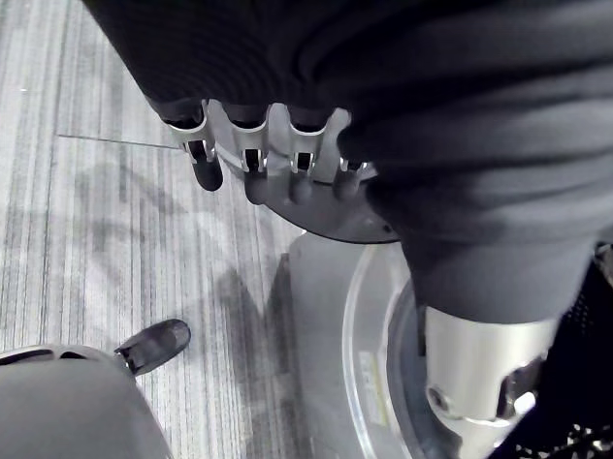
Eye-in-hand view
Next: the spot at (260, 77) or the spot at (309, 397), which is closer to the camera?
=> The spot at (260, 77)
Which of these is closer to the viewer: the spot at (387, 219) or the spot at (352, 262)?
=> The spot at (387, 219)
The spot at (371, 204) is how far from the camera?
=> 68 mm
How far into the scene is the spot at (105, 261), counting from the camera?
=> 527 mm
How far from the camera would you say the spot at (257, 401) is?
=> 551 mm
